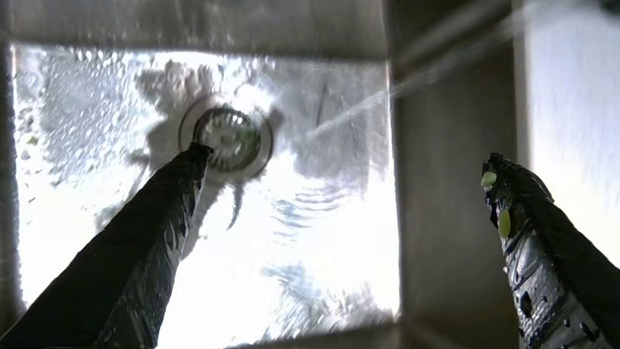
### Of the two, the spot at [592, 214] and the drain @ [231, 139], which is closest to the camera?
The spot at [592, 214]

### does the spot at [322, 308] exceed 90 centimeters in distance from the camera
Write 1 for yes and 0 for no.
0

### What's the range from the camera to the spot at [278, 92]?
49.8 centimeters

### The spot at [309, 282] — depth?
50.0 centimeters

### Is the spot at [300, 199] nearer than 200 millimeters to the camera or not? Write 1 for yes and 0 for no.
0

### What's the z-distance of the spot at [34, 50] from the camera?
40.1 centimeters

